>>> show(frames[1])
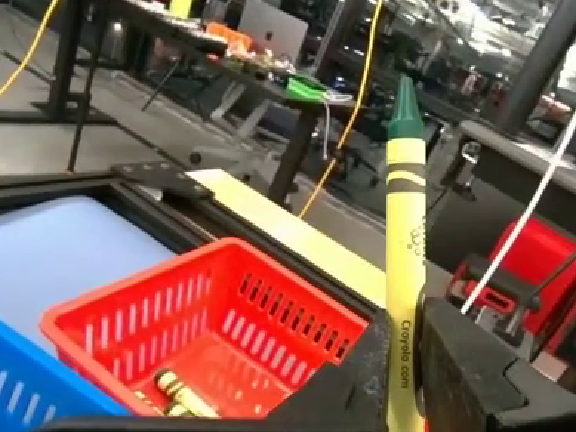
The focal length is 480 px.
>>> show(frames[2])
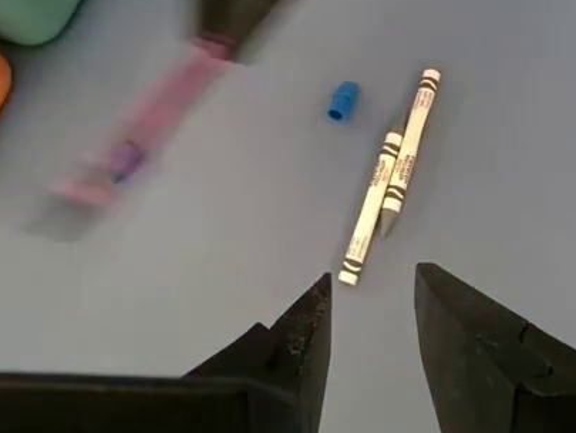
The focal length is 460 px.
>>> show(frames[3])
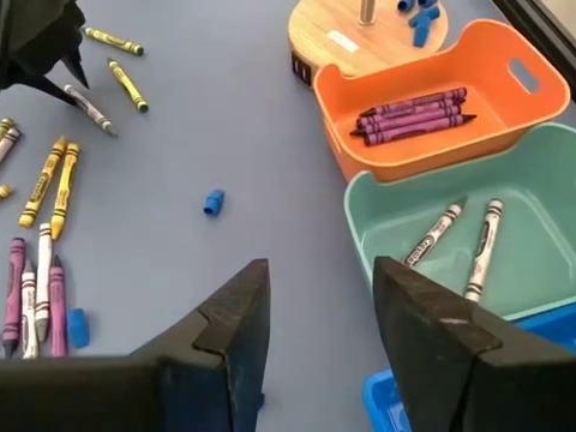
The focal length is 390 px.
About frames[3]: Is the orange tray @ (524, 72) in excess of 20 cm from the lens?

yes

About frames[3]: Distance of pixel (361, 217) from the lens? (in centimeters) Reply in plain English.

Measured from the camera, pixel (361, 217) is 26.2 cm away.

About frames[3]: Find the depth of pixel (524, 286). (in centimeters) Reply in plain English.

Pixel (524, 286) is at a depth of 24.9 cm.

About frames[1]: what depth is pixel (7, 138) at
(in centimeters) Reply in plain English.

Measured from the camera, pixel (7, 138) is 224.1 cm away.

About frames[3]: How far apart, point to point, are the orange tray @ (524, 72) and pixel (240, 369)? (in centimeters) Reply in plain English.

Going straight from the orange tray @ (524, 72) to pixel (240, 369) covers 30.7 cm.

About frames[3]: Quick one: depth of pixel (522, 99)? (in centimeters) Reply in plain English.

Seen from the camera, pixel (522, 99) lies at a depth of 28.7 cm.

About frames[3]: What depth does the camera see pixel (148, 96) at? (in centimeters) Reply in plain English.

Measured from the camera, pixel (148, 96) is 36.9 cm away.

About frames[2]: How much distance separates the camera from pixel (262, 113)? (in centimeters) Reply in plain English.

Looking through the camera, pixel (262, 113) is about 25.4 cm away.

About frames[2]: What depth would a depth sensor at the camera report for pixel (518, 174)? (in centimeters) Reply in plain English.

The depth of pixel (518, 174) is 21.1 cm.

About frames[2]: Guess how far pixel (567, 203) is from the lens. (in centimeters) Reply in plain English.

From where the picture was taken, pixel (567, 203) is about 20.2 cm away.

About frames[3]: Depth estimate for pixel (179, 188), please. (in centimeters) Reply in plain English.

As far as I can tell, pixel (179, 188) is 31.3 cm from the camera.

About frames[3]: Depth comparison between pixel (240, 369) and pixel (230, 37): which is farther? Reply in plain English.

Of pixel (240, 369) and pixel (230, 37), the more distant from the viewpoint is pixel (230, 37).

